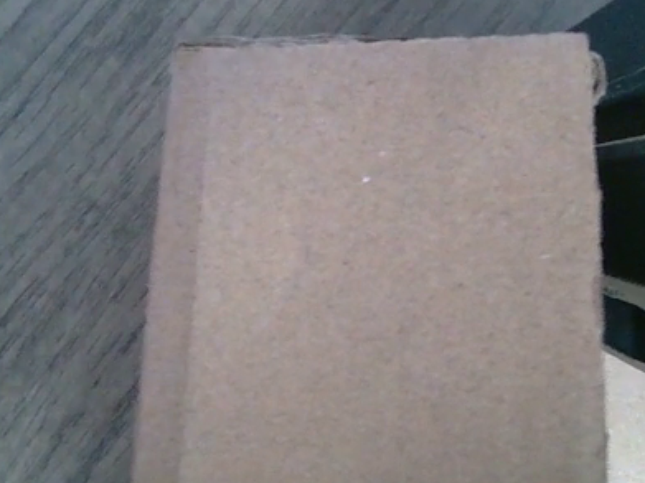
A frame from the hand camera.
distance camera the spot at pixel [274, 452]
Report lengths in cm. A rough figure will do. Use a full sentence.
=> Along the camera's viewing axis, the spot at pixel [274, 452] is 6 cm out.
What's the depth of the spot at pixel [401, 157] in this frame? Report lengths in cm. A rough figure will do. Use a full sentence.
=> The camera is separated from the spot at pixel [401, 157] by 7 cm.
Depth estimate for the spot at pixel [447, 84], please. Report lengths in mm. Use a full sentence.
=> The spot at pixel [447, 84] appears at a camera distance of 69 mm.
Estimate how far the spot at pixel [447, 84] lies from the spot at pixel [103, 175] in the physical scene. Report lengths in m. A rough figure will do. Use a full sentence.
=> Going straight from the spot at pixel [103, 175] to the spot at pixel [447, 84] covers 0.12 m.
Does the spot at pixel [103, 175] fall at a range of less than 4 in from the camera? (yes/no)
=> no
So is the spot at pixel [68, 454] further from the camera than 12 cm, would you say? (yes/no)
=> yes
